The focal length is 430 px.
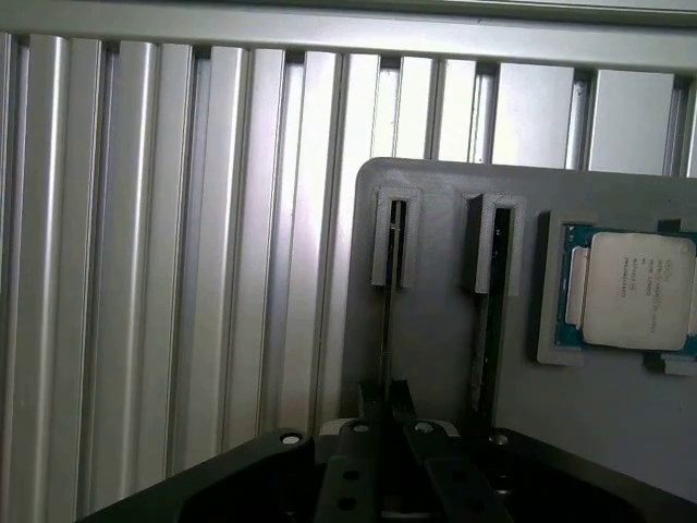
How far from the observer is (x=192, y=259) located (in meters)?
0.19

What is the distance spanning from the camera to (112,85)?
0.610 feet

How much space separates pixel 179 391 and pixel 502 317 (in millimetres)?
139

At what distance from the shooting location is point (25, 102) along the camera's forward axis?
0.19 m

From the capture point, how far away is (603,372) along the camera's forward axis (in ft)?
0.55

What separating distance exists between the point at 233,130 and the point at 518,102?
4.69 inches

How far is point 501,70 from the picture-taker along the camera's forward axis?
175 millimetres

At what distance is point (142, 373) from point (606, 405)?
0.19 metres

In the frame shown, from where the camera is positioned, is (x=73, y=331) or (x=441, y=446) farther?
(x=73, y=331)

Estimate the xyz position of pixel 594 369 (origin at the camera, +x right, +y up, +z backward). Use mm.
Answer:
(98, -41, -168)

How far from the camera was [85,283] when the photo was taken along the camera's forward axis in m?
0.19

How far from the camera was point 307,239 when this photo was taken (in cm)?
18.2

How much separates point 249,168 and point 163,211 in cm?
4.2

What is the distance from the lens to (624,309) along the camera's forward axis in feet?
0.51

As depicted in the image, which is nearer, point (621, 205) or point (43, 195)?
point (621, 205)

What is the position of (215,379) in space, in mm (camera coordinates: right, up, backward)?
(-57, -49, -185)

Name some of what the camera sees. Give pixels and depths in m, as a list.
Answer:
- processor chip [631, 288]: 0.154 m
- grey holder [436, 218]: 0.170 m
- ram [387, 286]: 0.157 m
